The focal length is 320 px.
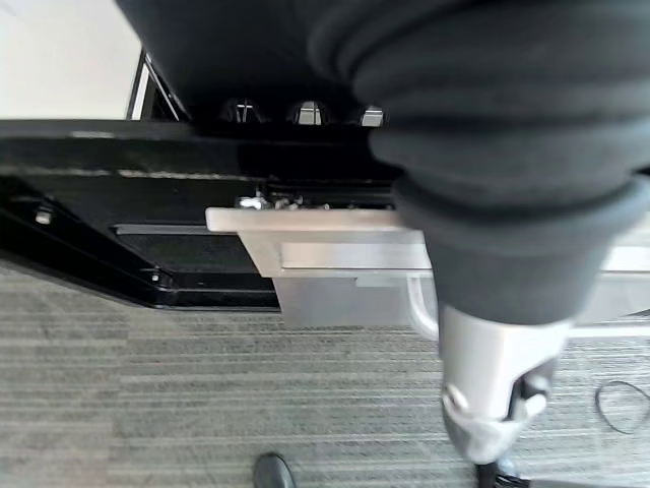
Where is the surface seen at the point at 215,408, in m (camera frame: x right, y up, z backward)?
(-0.211, -0.273, -0.585)

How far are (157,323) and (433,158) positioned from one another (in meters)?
0.693

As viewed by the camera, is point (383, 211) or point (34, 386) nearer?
point (383, 211)

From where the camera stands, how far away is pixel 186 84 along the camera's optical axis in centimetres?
8.0

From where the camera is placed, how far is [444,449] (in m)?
0.579

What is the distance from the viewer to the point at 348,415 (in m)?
0.591

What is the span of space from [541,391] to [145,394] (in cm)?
67.1

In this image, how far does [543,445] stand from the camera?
587 mm

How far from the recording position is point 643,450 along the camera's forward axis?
1.939 feet

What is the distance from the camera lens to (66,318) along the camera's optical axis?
0.622 m

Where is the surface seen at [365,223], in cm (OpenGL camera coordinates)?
(1.0, 1.1, -8.8)

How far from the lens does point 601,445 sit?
591mm

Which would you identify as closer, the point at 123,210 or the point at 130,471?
the point at 123,210

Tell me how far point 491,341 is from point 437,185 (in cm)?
4.5

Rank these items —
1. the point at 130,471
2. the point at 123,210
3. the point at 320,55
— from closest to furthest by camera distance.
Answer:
1. the point at 320,55
2. the point at 123,210
3. the point at 130,471

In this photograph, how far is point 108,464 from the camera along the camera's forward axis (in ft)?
1.801

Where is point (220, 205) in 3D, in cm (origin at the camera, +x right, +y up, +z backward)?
(-4.4, 2.3, -12.6)

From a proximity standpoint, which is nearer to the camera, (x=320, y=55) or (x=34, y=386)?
(x=320, y=55)

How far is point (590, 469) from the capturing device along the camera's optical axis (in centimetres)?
57.7

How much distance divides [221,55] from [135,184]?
67 millimetres

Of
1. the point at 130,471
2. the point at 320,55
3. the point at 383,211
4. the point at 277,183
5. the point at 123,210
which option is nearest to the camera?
the point at 320,55

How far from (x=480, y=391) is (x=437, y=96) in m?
0.089

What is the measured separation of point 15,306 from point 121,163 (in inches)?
30.59
